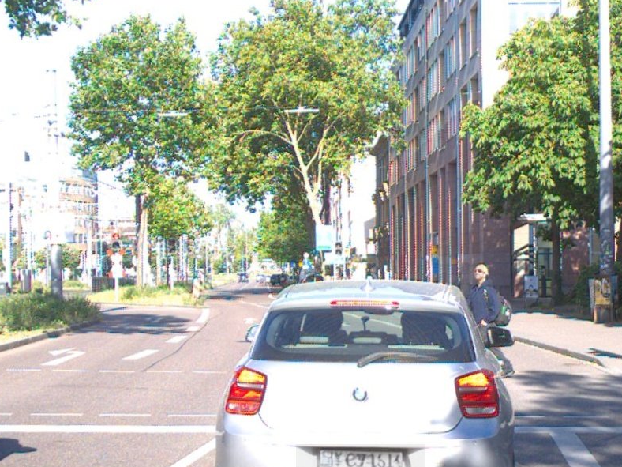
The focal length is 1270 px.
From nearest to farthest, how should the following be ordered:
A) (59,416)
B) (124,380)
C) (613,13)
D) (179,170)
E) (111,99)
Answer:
(59,416)
(124,380)
(613,13)
(111,99)
(179,170)

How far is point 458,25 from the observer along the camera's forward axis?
67.8 m

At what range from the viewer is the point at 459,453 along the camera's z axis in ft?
22.4

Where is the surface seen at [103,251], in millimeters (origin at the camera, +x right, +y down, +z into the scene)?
(-9400, 812, 58597)

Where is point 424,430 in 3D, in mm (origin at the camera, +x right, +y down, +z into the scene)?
(616, 1020, 6886)

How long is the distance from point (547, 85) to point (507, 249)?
73.1ft

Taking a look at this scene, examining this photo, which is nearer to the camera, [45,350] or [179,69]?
[45,350]

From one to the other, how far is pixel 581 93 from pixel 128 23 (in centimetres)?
3239

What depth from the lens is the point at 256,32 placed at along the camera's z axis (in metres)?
79.2

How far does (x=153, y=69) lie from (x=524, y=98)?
28.0m

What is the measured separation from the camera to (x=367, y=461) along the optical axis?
276 inches

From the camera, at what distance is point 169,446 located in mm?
10974

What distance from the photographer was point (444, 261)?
251 feet

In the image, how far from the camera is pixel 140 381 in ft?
57.8

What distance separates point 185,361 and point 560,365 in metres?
6.32

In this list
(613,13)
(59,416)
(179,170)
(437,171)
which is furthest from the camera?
(437,171)

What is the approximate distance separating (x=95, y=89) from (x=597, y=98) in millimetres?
28903

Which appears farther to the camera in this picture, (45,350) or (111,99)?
(111,99)

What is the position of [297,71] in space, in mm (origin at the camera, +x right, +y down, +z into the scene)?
(-834, -9604, 80113)

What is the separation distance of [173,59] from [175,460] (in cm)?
5270

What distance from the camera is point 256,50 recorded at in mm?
79677

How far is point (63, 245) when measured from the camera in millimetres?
42584

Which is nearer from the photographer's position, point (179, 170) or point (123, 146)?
point (123, 146)
